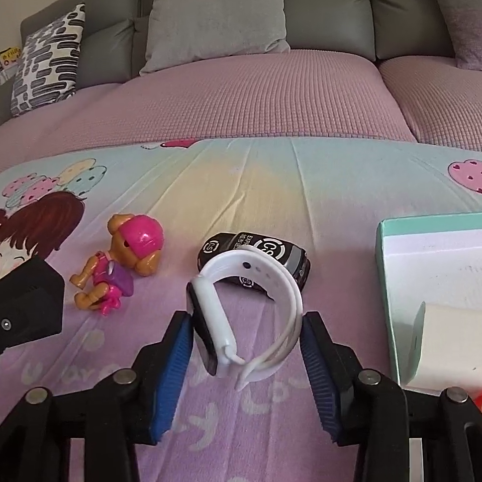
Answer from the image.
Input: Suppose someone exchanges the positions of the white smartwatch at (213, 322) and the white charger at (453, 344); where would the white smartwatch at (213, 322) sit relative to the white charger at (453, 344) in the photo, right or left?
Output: right
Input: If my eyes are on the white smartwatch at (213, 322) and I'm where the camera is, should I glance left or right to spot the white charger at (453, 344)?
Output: right
